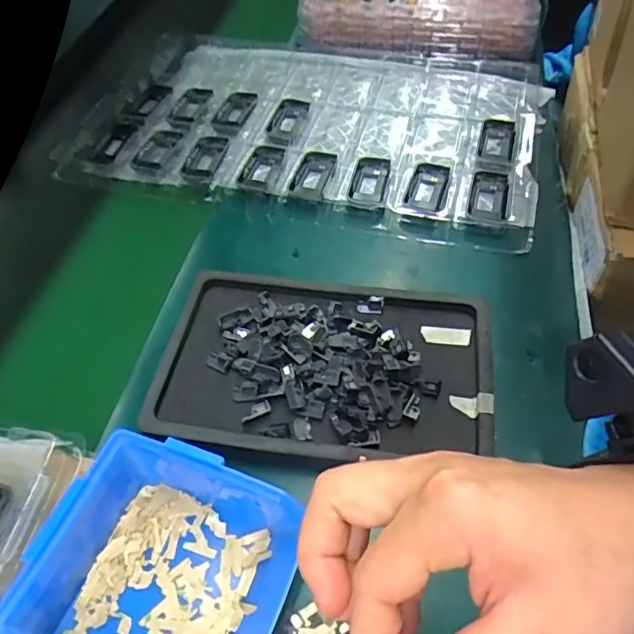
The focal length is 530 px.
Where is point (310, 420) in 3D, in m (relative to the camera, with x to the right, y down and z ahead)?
(-0.005, 0.074, 0.382)

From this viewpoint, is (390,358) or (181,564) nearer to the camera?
(181,564)

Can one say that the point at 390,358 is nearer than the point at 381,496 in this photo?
No

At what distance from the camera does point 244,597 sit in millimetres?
324

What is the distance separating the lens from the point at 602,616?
0.152m

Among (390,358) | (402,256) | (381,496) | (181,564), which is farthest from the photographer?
(402,256)

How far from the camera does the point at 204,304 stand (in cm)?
44.6

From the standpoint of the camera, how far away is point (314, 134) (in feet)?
1.941

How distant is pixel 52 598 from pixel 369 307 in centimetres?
29.7

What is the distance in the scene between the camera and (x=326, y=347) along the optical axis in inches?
15.89

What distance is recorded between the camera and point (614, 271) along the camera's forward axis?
419 millimetres

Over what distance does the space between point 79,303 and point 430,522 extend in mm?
504

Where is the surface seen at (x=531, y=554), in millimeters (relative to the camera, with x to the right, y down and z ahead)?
(62, 69, 154)

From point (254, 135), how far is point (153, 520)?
0.419m

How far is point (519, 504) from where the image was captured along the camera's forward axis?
0.527 ft

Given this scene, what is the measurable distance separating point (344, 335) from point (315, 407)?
0.209ft

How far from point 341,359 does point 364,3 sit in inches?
19.36

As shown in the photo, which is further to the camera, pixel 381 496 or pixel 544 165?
pixel 544 165

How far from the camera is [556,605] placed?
15.2 cm

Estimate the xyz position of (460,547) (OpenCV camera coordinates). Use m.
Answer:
(0.043, 0.068, 0.158)

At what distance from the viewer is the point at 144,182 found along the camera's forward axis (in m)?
0.565

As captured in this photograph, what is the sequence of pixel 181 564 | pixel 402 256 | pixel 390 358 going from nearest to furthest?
pixel 181 564 < pixel 390 358 < pixel 402 256
